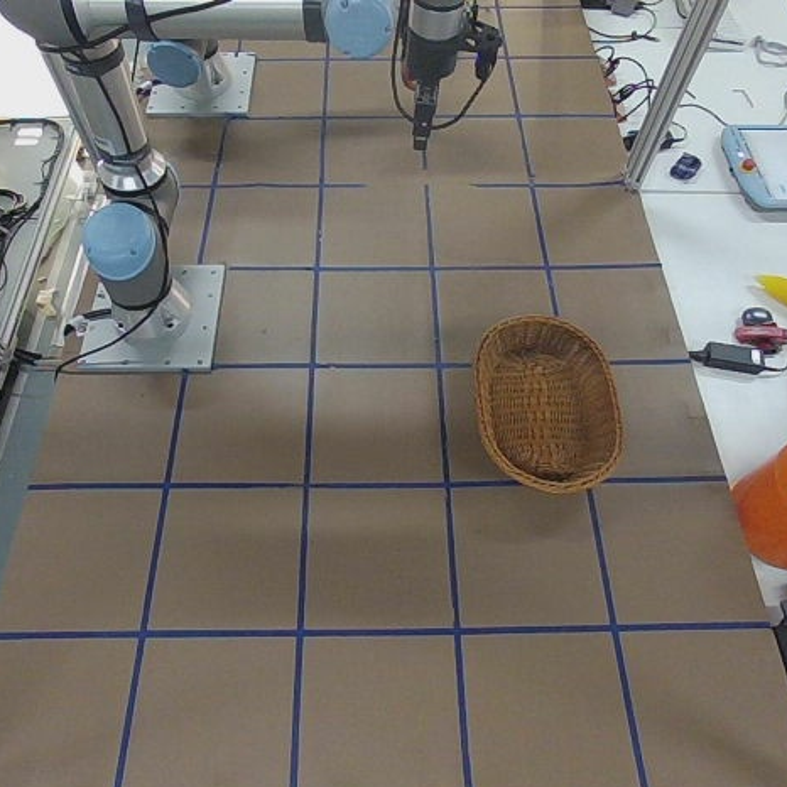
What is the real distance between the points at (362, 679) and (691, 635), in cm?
50.2
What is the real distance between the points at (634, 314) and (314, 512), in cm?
74.1
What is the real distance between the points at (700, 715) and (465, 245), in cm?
94.1
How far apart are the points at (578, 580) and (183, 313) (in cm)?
85.3
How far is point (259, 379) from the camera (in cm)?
117.3
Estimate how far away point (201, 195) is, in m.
1.408
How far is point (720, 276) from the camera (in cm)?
138.7
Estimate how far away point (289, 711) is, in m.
0.893
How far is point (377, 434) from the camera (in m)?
1.114
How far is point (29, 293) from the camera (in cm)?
214.5
